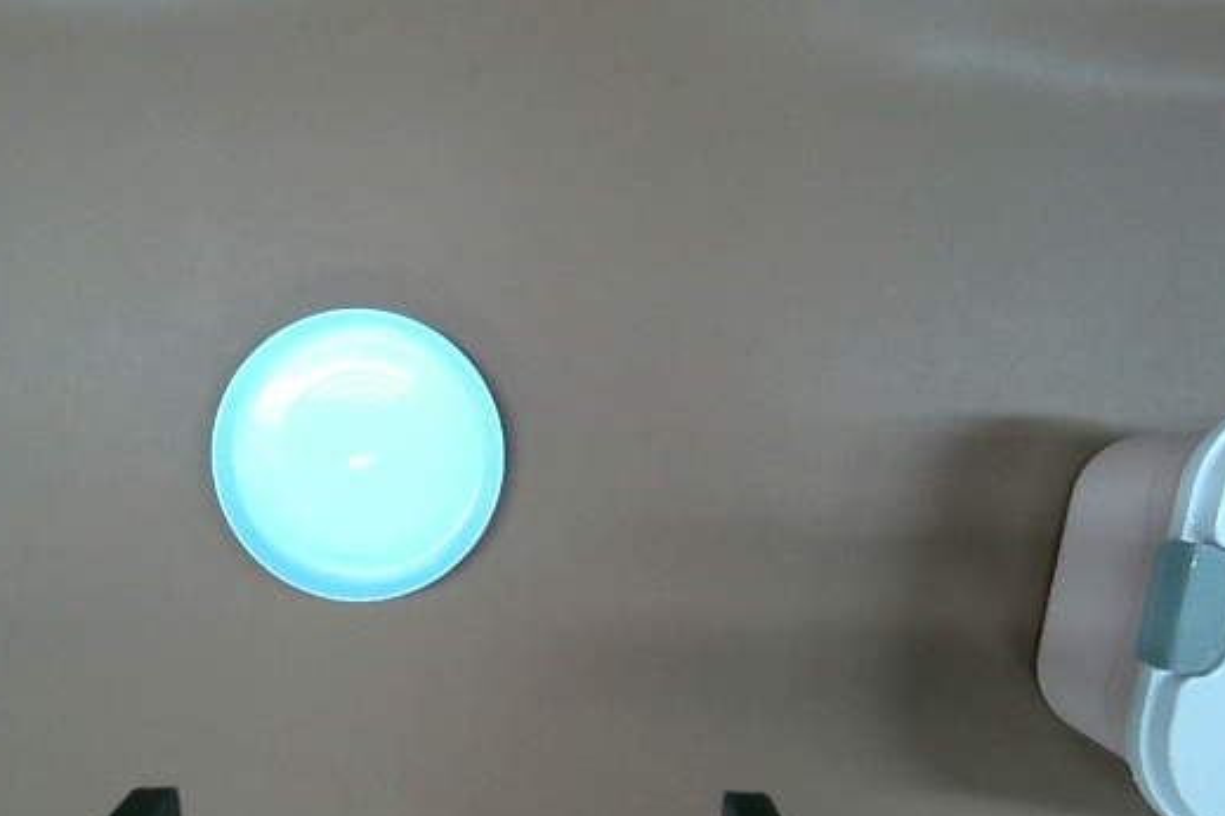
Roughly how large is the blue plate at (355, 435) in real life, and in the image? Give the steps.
Physical span ~ 18.5 cm
Edges: (358, 310), (358, 600)
Span in pixels = 600 - 310 = 290 px
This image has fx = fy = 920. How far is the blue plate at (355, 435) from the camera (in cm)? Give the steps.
Distance from the camera = focal length * physical span / span in pixels = 920 * 18.5 / 290 = 58.7 cm
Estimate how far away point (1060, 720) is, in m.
0.61
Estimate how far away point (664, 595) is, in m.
0.60
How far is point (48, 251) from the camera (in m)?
0.59
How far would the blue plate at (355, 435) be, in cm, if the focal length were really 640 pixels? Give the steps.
Distance from the camera = focal length * physical span / span in pixels = 640 * 18.5 / 290 = 40.8 cm
